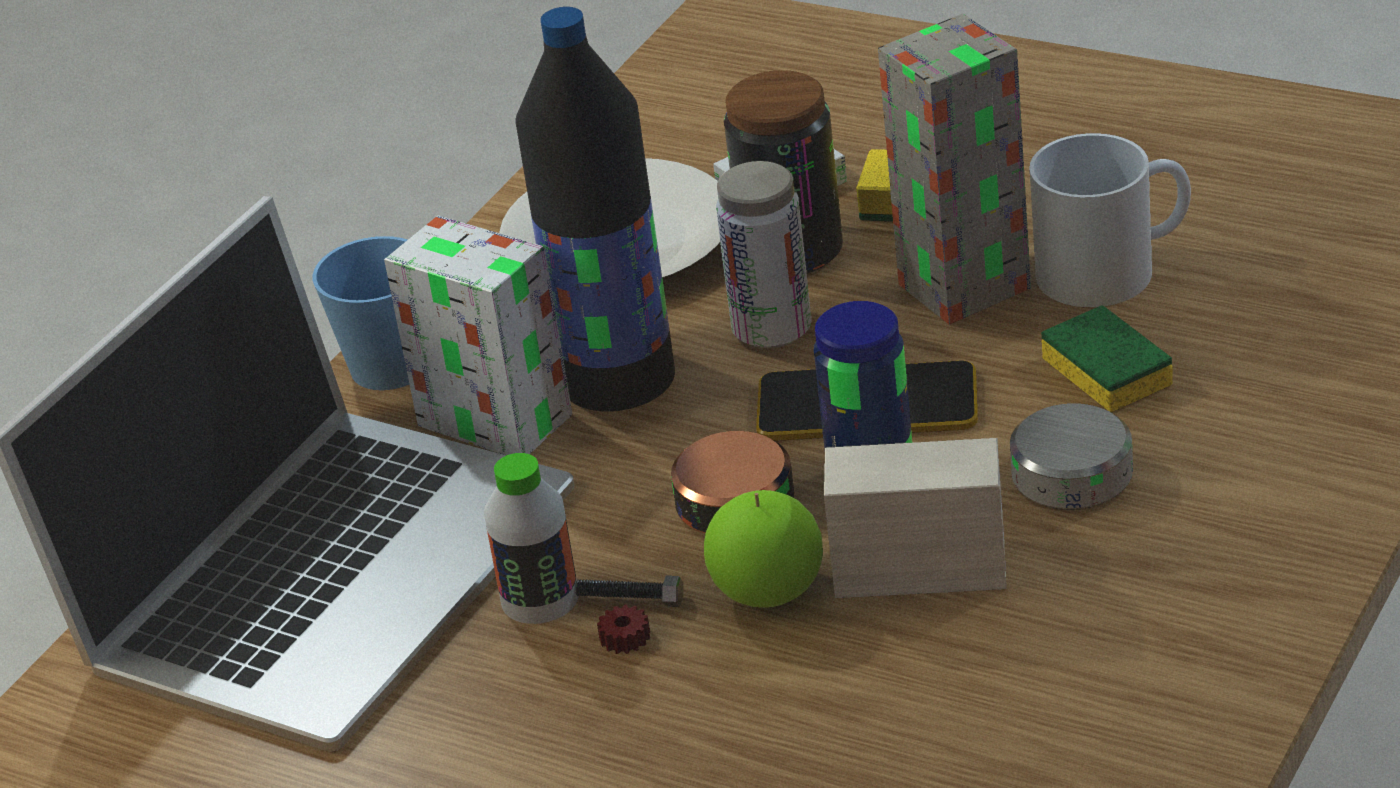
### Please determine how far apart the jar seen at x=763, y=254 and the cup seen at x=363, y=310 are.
The distance is about 0.30 meters.

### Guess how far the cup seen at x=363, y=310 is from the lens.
I'd say 2.35 meters.

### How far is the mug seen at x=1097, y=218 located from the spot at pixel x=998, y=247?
I'd say 0.08 meters.

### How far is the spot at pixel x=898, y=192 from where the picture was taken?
The spot at pixel x=898, y=192 sits about 2.38 meters away.

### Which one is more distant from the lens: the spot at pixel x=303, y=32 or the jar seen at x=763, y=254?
The spot at pixel x=303, y=32, I'd say.

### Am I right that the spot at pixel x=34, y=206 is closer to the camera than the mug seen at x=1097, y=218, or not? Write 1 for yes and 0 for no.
0

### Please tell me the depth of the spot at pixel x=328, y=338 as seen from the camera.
3.58 meters.

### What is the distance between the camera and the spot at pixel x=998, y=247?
Roughly 2.38 meters from the viewpoint.

